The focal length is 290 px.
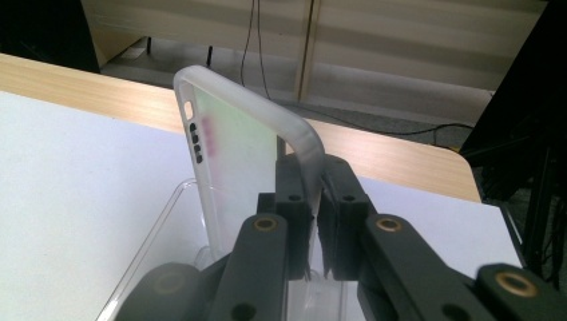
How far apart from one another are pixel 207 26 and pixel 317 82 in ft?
2.38

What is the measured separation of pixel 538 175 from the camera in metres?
1.00

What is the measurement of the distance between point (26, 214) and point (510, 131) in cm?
131.8

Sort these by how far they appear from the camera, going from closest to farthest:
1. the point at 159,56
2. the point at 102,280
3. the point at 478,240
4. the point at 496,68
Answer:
the point at 102,280 < the point at 478,240 < the point at 496,68 < the point at 159,56

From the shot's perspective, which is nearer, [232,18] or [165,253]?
[165,253]

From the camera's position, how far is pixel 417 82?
1868mm

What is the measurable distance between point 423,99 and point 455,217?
5.541 feet

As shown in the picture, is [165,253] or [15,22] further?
[15,22]

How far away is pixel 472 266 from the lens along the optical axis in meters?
0.23

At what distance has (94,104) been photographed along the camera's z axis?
368 millimetres

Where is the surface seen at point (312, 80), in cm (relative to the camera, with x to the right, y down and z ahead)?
(17.8, -48.1, 177.2)

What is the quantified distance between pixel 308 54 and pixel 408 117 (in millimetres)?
688

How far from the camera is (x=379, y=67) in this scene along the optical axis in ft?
4.44

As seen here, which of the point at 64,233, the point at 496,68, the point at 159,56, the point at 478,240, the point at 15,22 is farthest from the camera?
the point at 159,56

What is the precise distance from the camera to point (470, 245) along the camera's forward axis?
0.24 metres

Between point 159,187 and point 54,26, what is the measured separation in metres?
1.28

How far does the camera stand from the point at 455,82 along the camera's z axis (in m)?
1.34

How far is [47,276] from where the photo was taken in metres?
0.20

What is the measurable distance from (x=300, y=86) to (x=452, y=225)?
132.8cm

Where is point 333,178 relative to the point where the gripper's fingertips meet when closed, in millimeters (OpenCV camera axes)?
(6, -1, -25)

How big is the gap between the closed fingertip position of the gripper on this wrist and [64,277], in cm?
19.2

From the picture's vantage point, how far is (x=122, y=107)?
368 mm

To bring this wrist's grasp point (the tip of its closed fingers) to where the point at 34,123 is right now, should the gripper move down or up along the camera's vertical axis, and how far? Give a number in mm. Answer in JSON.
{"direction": "up", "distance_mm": 44}

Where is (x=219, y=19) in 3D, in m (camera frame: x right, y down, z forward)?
(-0.285, -0.635, 1.308)

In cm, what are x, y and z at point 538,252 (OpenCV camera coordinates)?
(85.5, 30.9, 96.7)

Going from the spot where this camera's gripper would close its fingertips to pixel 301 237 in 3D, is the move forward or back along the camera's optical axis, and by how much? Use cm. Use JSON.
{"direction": "back", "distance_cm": 3.4}

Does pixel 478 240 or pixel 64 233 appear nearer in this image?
pixel 64 233
